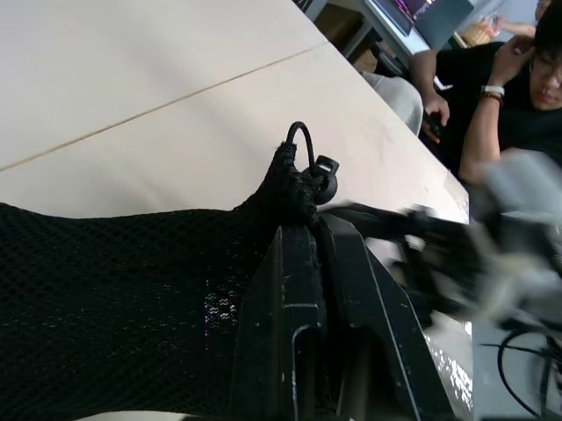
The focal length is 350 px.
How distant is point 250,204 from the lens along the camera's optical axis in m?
0.107

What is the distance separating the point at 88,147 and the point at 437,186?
1.692ft

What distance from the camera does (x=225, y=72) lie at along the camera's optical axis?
0.365m

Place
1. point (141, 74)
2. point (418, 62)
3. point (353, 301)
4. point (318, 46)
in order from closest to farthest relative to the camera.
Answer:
1. point (353, 301)
2. point (141, 74)
3. point (318, 46)
4. point (418, 62)

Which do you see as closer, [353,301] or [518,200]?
[353,301]

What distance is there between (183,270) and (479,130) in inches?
40.50

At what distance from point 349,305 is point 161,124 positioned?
25.2 cm

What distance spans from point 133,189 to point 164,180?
25mm

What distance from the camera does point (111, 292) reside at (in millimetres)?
113

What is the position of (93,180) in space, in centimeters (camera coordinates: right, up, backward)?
(-11.7, 2.0, -21.3)

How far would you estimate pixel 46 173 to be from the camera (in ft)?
0.652

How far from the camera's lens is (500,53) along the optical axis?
36.68 inches

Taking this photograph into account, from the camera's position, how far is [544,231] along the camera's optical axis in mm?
153

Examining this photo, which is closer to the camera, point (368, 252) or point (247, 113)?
point (368, 252)

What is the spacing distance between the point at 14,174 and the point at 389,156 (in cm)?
44.9

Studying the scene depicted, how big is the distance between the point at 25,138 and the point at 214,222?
165mm

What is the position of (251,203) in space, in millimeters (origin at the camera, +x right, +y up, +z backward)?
(-9, 3, -107)

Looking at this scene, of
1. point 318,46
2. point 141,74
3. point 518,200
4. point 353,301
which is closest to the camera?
point 353,301

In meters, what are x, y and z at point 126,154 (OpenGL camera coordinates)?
(-0.107, 0.040, -0.238)

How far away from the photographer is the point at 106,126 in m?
0.241

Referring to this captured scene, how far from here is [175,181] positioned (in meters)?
0.250

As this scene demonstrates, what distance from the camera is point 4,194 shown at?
0.176m
